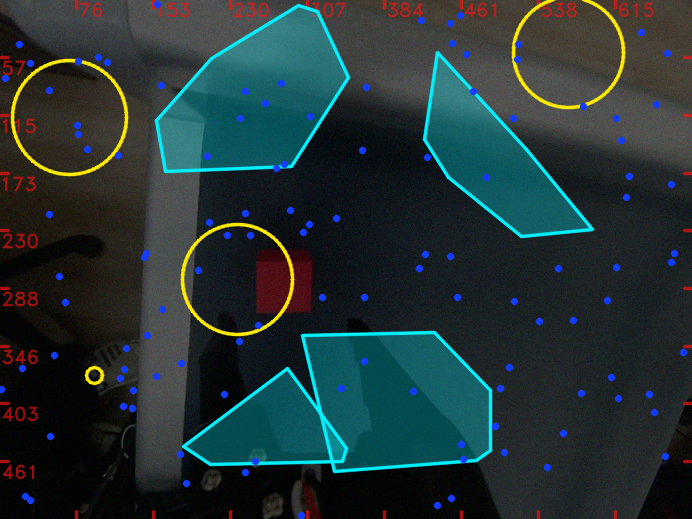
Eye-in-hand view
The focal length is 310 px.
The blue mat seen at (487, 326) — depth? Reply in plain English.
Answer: The blue mat seen at (487, 326) is at a depth of 23.3cm.
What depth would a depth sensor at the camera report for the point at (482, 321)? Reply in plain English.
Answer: Relative to the camera, the point at (482, 321) sits at a depth of 23.1cm.
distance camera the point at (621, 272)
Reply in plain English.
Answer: The estimated depth of the point at (621, 272) from the camera is 24.7cm.
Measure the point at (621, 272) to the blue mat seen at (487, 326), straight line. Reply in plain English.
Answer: A string stretched from the point at (621, 272) to the blue mat seen at (487, 326) would measure 11.4cm.
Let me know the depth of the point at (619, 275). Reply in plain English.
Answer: The distance between the lens and the point at (619, 275) is 24.7cm.
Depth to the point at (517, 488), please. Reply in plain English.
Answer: The photo places the point at (517, 488) at a depth of 27.7cm.
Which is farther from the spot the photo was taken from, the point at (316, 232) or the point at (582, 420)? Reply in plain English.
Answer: Comparing the point at (582, 420) and the point at (316, 232), the more distant object is the point at (582, 420).
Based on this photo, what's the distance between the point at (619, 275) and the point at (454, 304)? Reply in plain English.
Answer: In the real scene, the point at (619, 275) and the point at (454, 304) are separated by 13.5cm, point to point.
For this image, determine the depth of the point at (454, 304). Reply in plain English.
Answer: The scene depth at the point at (454, 304) is 22.3cm.
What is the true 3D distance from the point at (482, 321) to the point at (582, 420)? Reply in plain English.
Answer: In the real scene, the point at (482, 321) and the point at (582, 420) are separated by 14.3cm, point to point.
